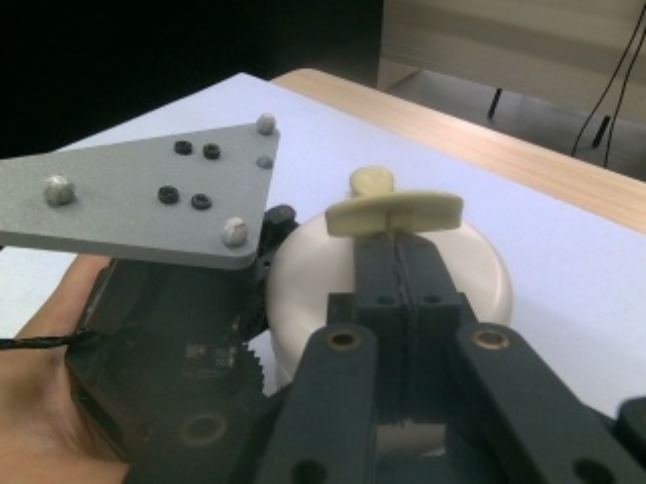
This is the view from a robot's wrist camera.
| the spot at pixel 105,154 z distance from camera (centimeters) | 10.5 |
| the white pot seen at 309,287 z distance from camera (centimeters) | 11.5 |
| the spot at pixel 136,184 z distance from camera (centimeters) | 9.9 |
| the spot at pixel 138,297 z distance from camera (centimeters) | 10.8 |
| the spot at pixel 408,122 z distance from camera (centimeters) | 47.4 |
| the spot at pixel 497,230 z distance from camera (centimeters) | 30.7 |
